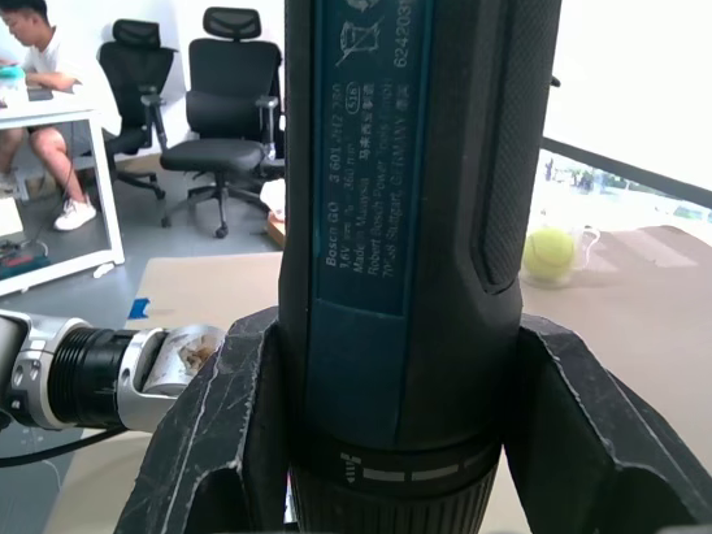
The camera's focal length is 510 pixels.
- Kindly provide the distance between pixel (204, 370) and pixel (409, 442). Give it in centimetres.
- 3.1 cm
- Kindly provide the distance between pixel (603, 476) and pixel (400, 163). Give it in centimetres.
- 4.4 cm
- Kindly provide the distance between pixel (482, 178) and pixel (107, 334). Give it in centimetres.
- 31.2 cm
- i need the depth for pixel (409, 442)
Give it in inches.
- 2.9 in
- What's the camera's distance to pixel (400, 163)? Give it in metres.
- 0.061 m
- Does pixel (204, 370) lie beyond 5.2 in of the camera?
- nope
